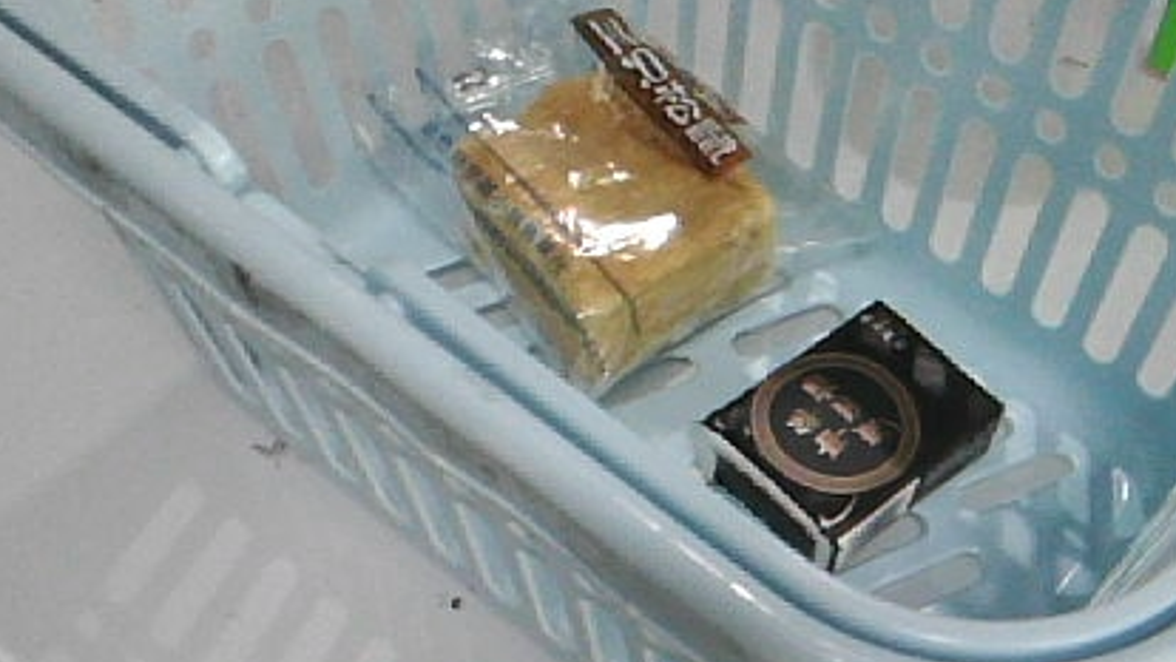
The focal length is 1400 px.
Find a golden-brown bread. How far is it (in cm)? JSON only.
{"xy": [620, 242], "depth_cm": 39.7}
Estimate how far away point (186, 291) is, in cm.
34.4
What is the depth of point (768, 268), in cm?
43.2
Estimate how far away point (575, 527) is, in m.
0.21
